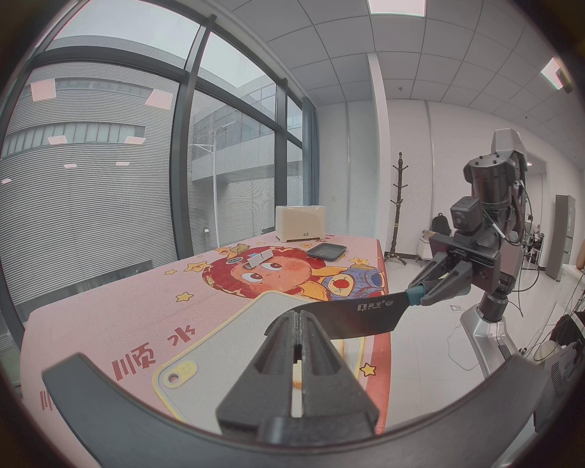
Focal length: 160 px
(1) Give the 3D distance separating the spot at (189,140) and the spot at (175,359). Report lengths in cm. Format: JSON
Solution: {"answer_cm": 140.4}
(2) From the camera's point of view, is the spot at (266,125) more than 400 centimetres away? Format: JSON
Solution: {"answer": false}
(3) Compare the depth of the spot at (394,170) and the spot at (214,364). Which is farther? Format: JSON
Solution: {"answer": "spot at (394,170)"}
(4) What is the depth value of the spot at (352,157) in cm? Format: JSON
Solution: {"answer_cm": 260.3}
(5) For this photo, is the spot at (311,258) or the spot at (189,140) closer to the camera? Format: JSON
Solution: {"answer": "spot at (311,258)"}
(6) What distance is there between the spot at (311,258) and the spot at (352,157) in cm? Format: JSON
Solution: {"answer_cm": 274.8}
